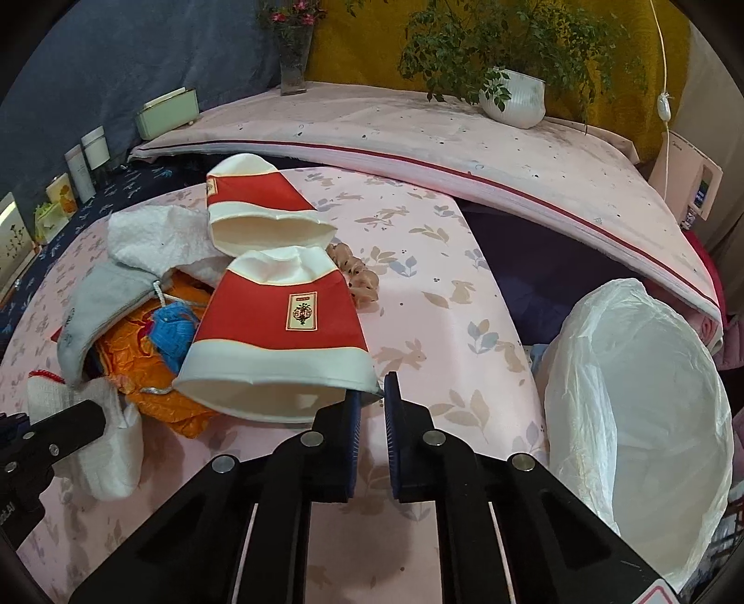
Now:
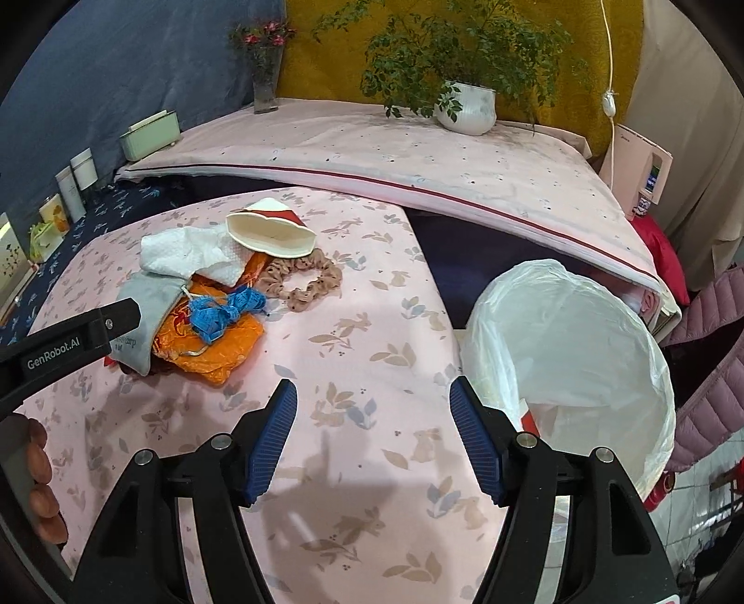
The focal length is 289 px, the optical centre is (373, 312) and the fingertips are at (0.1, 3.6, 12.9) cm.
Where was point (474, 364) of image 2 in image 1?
[570, 427]
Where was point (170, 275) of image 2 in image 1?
[141, 269]
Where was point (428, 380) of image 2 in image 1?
[504, 448]
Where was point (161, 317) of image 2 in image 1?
[109, 319]
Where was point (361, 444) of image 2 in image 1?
[407, 541]
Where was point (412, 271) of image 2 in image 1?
[477, 282]
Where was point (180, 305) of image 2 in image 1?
[149, 309]
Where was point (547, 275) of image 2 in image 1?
[630, 298]
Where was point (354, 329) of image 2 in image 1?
[402, 365]
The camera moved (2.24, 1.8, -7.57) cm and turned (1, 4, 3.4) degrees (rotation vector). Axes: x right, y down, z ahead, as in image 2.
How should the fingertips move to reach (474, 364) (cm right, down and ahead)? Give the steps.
In image 1: (570, 427)
Lens distortion: too large to triangulate
Depth by eye ~ 19.6 cm
Right of the camera ~ 7.2 cm
Down from the camera ~ 3.7 cm
From the fingertips = (right, down, depth) - fingertips = (7.2, 3.7, 19.6) - (0.1, 3.6, 12.9) = (7.1, 0.1, 6.7) cm
If I closed now, would that point be between the fingertips? no
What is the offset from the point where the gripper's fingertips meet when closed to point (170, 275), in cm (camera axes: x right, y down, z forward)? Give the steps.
In image 1: (141, 269)
Lens distortion: too large to triangulate
Depth by eye ~ 19.4 cm
Right of the camera ~ -16.8 cm
Down from the camera ~ -3.0 cm
From the fingertips = (right, down, depth) - fingertips = (-16.8, -3.0, 19.4) - (0.1, 3.6, 12.9) = (-16.9, -6.6, 6.5) cm
If I closed now, would that point be between the fingertips? no
